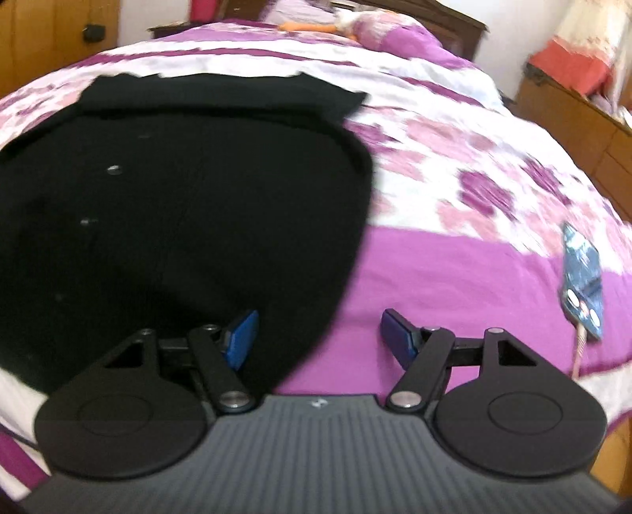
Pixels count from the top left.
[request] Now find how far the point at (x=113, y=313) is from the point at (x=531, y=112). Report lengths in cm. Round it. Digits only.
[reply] 251
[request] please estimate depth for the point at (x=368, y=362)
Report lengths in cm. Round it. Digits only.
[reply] 14
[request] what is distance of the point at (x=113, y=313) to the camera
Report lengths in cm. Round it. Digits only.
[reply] 13
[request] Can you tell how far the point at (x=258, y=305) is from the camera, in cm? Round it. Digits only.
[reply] 15
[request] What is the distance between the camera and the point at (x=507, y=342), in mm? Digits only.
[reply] 74
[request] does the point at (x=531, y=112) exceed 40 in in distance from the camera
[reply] Yes
